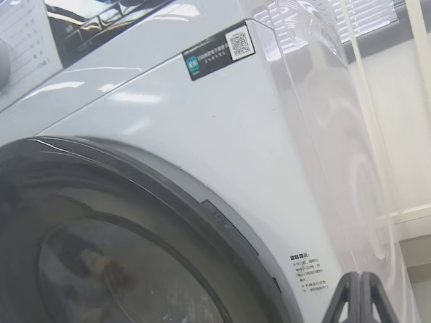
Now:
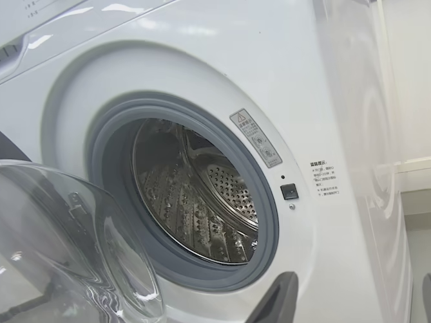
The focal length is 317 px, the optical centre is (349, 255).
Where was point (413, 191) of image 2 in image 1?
[413, 238]
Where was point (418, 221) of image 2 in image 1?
[422, 271]
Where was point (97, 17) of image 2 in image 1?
[34, 114]
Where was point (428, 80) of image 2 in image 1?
[415, 130]
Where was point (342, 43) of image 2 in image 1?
[316, 115]
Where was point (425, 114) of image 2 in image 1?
[417, 163]
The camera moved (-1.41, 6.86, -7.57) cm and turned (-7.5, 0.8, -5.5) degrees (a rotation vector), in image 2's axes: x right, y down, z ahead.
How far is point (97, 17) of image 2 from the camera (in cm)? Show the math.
Same point in image 1: (34, 114)
Lens distortion: too large to triangulate
Depth ≈ 36.8 cm
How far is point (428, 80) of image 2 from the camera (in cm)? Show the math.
Same point in image 1: (415, 130)
Lens distortion: small
Without the rotation = (415, 130) rotated by (7.5, -0.8, 5.5) degrees = (429, 87)
Shift in y = 87 − 80 = 7 px, too small to triangulate
Depth ≈ 116.4 cm
